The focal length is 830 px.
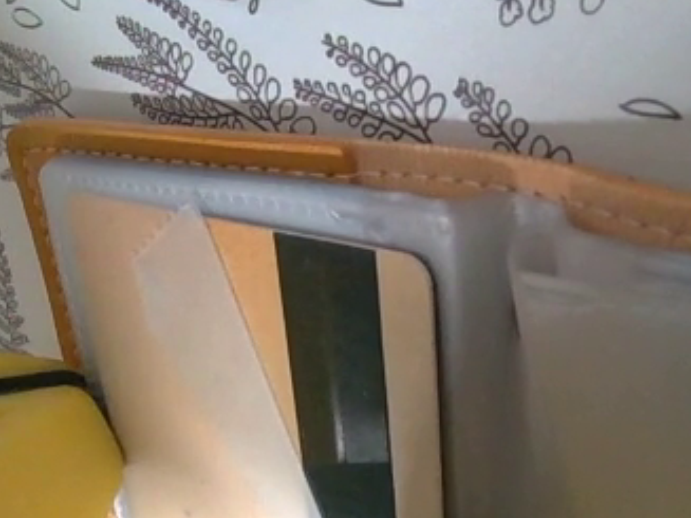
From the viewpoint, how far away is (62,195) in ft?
0.347

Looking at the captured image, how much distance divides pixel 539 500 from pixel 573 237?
0.026m

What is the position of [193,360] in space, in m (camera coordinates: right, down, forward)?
(-0.018, 0.012, 0.101)

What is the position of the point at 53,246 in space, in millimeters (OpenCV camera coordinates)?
(-38, -2, 112)

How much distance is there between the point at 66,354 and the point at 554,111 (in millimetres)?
83

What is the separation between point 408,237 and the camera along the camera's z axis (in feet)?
0.240

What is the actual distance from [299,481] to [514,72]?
5.1 centimetres

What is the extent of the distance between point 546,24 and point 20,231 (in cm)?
9.7

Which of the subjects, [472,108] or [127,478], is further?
[127,478]

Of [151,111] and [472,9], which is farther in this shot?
[151,111]

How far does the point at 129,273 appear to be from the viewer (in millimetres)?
103

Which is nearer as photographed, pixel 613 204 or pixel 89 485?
pixel 613 204

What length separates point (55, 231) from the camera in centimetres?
11.0

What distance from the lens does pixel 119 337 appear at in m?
0.110

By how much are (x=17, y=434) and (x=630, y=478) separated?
73 millimetres

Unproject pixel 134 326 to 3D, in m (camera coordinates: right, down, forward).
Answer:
(-0.026, 0.009, 0.106)

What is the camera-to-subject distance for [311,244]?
0.080m

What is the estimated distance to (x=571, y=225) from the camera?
7.0cm

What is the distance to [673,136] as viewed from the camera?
0.066 meters

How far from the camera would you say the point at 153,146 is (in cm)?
10.3
